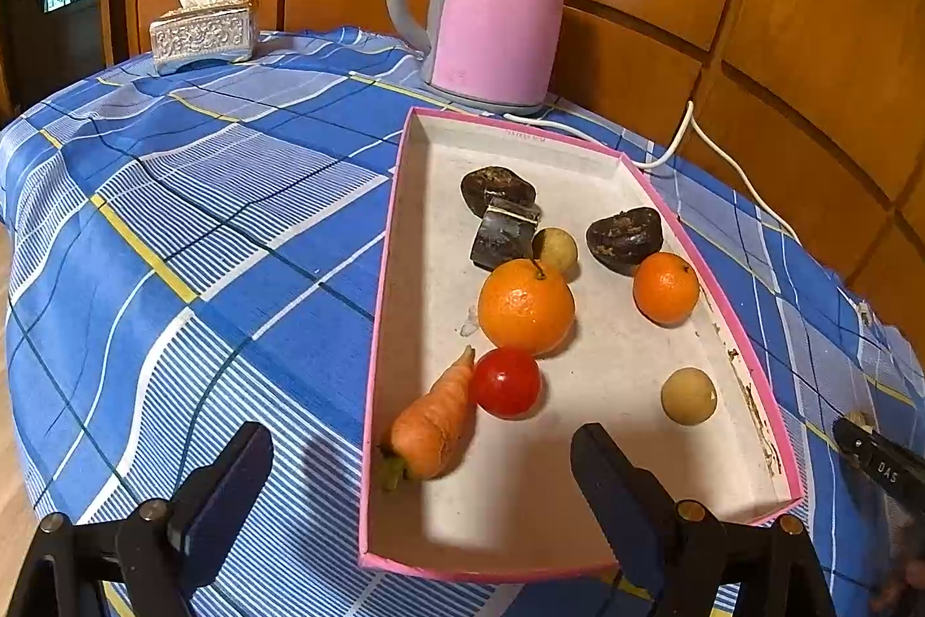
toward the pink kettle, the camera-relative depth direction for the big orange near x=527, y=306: farther
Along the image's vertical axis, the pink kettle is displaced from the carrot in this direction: up.
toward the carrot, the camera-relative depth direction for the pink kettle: closer
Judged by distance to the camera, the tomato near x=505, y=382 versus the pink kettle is closer.
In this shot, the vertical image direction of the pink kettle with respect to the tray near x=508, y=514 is up.
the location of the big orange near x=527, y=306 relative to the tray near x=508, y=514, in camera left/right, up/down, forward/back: 1.1 cm to the right, 7.2 cm up and 2.7 cm forward
